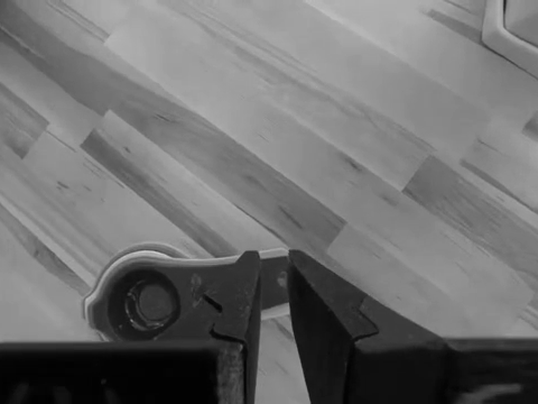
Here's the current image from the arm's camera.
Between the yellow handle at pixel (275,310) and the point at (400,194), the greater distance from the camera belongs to the point at (400,194).
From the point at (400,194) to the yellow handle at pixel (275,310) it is 13.9 centimeters.
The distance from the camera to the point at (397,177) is 29.7 centimeters.
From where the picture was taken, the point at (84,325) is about 29.9 centimeters away.
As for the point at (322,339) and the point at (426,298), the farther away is the point at (426,298).
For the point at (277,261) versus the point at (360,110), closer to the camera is the point at (277,261).
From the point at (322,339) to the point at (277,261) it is 15.9 centimeters.
